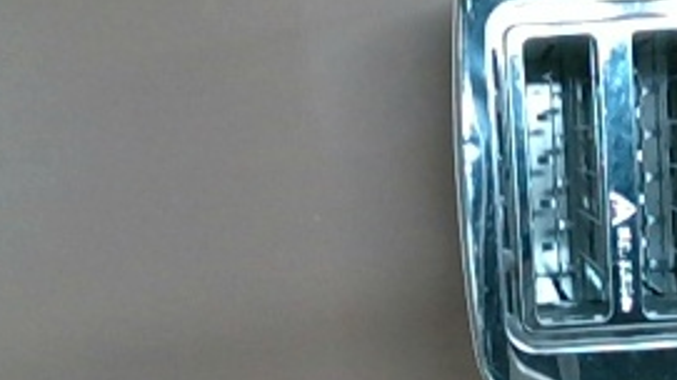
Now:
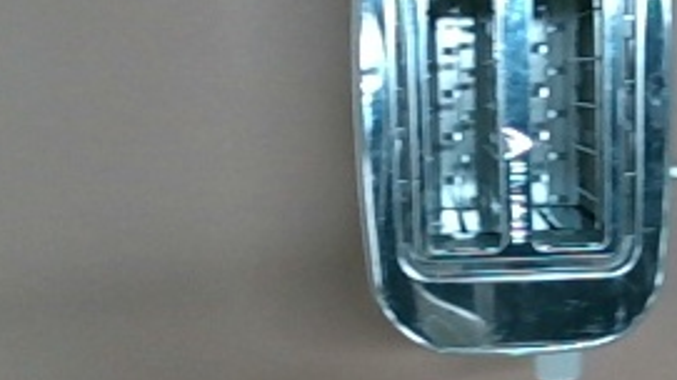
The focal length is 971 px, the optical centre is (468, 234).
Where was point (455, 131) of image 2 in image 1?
[551, 197]
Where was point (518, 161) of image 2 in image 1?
[624, 226]
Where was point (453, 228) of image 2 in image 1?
[552, 296]
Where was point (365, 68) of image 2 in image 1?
[467, 136]
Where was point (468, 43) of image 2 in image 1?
[557, 109]
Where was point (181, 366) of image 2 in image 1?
out of view
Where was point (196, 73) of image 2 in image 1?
[286, 147]
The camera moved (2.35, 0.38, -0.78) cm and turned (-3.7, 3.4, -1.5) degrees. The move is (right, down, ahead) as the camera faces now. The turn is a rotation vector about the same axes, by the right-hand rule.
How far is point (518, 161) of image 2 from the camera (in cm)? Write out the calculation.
Same point in image 1: (624, 226)
Lens distortion: small
Without the rotation = (624, 226) rotated by (3.7, -3.4, 1.5) degrees = (567, 167)
Disparity in x = 567 - 518 = 49 px
Pixels from centre = 567 - 468 = 99 px
Depth = (focal length × move right - pixels from centre × move ahead) / disparity = (971 × 2.35 - 99 × (-0.78)) / 49 = (2281.85 - (-77.22)) / 49 = 2359.07 / 49 = 48.1 cm
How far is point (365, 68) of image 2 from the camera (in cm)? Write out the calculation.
Same point in image 1: (467, 136)
Lens distortion: small
Without the rotation = (467, 136) rotated by (3.7, -3.4, 1.5) degrees = (412, 71)
Disparity in x = 412 - 365 = 47 px
Pixels from centre = 412 - 468 = -56 px
Depth = (focal length × move right - pixels from centre × move ahead) / disparity = (971 × 2.35 - (-56) × (-0.78)) / 47 = (2281.85 - 43.68) / 47 = 2238.17 / 47 = 47.6 cm
